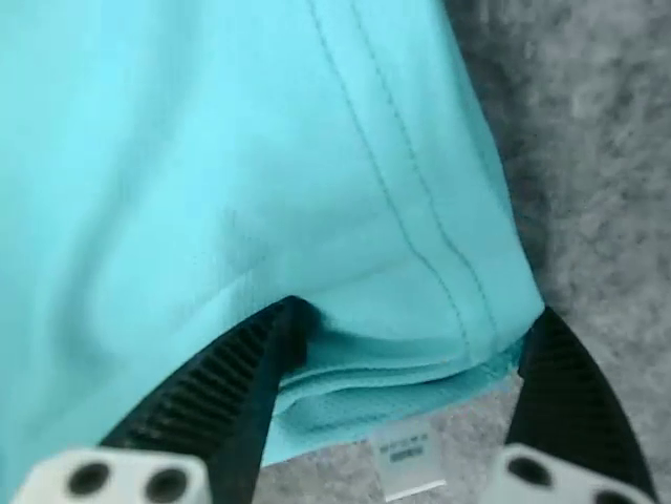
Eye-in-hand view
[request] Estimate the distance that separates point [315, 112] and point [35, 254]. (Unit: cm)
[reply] 8.5
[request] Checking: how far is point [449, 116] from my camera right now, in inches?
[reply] 3.7
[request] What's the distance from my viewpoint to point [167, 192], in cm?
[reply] 11.4
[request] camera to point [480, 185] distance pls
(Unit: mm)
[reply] 98
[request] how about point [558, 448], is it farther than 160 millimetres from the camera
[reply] No.
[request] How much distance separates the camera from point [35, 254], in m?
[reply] 0.126
